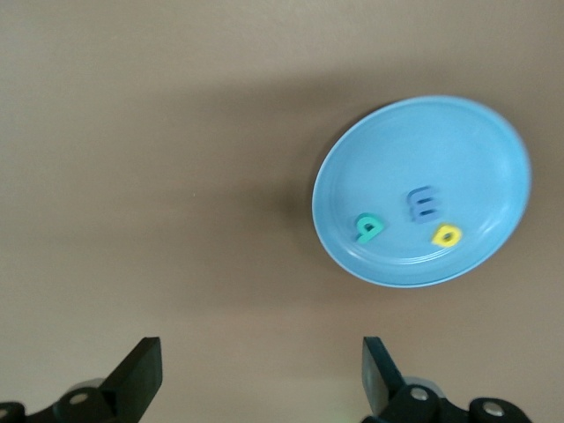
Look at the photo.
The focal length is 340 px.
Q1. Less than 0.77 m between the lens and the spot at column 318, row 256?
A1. yes

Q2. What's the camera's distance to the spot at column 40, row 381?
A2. 50.5 cm

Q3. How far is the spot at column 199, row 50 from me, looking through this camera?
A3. 29.5 cm

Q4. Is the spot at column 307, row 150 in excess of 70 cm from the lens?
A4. no

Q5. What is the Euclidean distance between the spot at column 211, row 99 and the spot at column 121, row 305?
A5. 28.7 cm

